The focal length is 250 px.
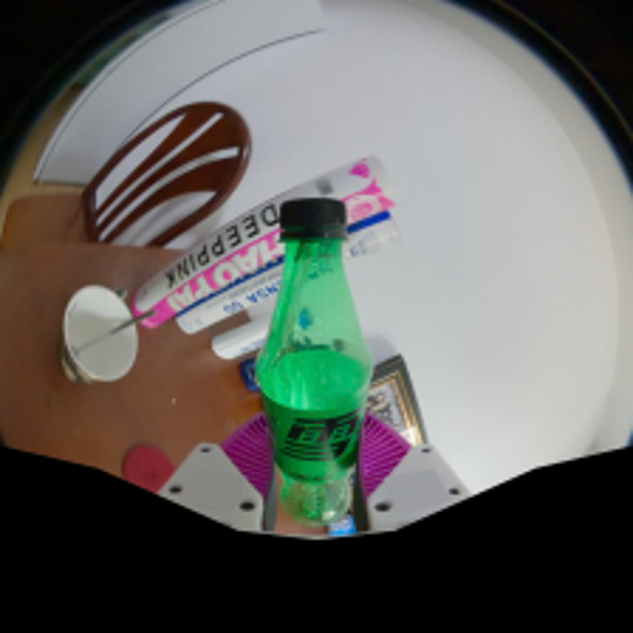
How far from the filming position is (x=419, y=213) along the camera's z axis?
57.3 centimetres

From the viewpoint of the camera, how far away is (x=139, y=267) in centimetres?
33.8

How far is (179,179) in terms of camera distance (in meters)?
0.499

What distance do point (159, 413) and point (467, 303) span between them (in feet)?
2.438

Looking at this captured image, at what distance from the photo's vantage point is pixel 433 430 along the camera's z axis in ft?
2.259

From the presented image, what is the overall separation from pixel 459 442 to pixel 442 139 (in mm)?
994

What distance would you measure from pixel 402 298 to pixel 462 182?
1.280 feet

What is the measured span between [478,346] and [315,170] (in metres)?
0.686

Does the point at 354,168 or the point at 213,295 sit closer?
the point at 354,168

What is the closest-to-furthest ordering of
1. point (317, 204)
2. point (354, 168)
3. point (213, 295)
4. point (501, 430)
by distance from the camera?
1. point (317, 204)
2. point (354, 168)
3. point (213, 295)
4. point (501, 430)

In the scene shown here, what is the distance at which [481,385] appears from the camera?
2.092ft

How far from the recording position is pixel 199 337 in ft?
1.467

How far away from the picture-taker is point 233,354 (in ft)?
1.594

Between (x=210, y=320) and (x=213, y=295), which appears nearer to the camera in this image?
(x=213, y=295)

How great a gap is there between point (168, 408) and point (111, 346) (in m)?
0.152

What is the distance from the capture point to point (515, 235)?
0.530m

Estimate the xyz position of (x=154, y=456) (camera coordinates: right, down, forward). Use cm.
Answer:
(-21.8, 18.9, 23.3)

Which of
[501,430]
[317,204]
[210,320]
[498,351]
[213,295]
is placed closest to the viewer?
[317,204]

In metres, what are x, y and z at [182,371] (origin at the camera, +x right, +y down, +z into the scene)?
(-0.228, 0.095, 0.367)

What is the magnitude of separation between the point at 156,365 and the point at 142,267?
17.4 cm

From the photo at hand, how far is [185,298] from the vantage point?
296 mm

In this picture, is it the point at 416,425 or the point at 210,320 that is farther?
the point at 416,425

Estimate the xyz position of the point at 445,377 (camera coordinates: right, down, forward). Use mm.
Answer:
(381, 183, 649)
